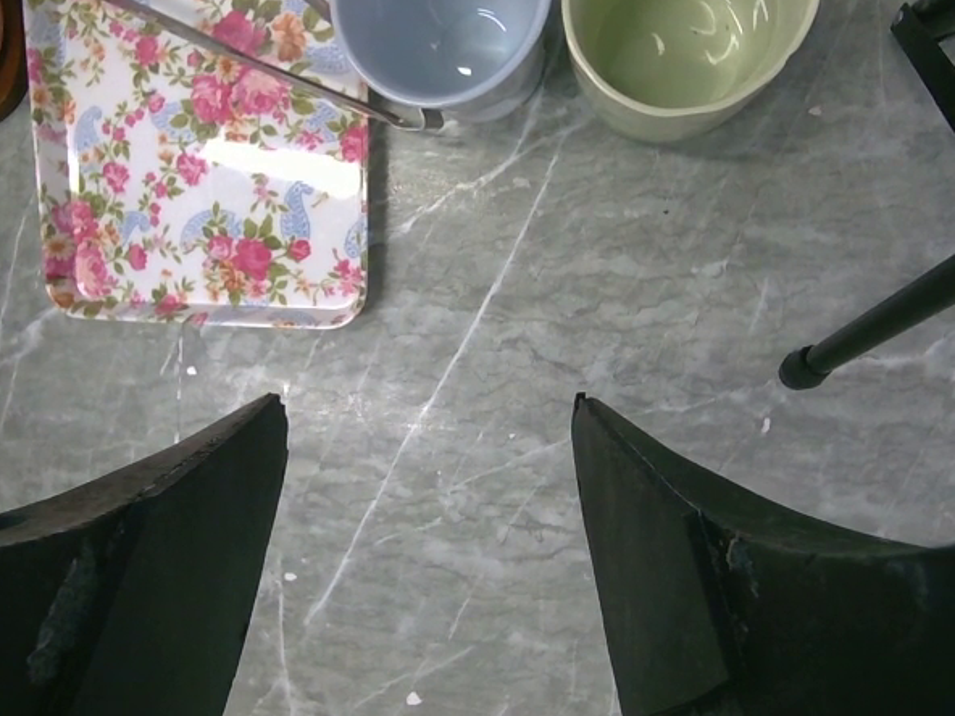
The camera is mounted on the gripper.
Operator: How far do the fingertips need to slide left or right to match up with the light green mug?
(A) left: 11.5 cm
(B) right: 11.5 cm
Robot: B
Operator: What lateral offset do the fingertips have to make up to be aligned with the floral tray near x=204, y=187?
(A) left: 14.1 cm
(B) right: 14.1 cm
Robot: A
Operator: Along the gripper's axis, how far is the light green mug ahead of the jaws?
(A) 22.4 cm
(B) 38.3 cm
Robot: A
